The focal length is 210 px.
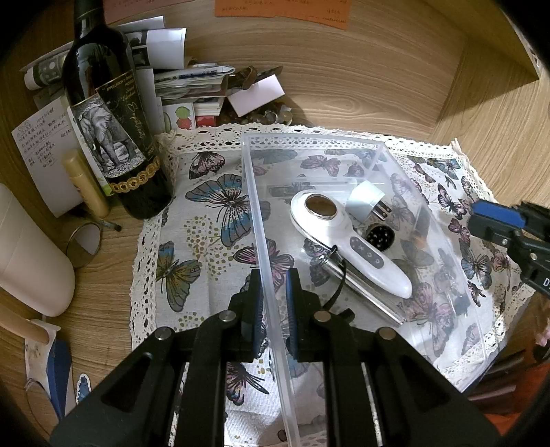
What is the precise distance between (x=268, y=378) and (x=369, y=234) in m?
0.160

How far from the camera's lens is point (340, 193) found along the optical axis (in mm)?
244

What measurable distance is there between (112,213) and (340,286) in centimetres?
28.1

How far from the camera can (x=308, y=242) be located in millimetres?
206

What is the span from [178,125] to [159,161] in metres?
0.053

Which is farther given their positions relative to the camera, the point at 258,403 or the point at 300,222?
the point at 300,222

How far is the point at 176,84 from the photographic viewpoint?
16.8 cm

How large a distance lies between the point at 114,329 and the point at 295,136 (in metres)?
0.260

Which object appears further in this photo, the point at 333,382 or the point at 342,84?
the point at 342,84

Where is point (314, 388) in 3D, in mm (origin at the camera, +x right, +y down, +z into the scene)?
(31, 131, 126)

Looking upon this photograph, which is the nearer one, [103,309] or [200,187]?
[103,309]

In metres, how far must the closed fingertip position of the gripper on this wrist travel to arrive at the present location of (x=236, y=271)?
0.064

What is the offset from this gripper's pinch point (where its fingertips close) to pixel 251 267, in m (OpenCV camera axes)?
(-0.021, 0.006, 0.056)

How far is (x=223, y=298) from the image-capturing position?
16.7 cm

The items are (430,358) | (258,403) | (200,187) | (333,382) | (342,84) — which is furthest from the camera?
(342,84)

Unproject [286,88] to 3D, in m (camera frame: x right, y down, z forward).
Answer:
(0.019, -0.225, 0.306)

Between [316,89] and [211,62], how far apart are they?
18.4 cm

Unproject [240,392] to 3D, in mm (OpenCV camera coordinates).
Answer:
(-26, 129, 120)

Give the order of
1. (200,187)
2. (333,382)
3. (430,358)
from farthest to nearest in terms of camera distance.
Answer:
(200,187), (430,358), (333,382)

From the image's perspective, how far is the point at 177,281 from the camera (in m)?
0.171

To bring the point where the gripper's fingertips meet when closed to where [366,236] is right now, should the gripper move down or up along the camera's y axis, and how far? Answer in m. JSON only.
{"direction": "up", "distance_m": 0.021}

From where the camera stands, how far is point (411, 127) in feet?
1.301

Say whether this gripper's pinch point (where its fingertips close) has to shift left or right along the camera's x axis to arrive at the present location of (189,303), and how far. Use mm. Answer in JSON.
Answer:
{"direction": "left", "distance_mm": 72}

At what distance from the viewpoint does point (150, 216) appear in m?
0.215

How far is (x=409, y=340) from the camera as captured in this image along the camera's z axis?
15.0 cm

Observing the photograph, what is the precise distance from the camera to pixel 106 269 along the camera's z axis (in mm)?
175

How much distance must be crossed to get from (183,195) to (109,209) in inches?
4.54
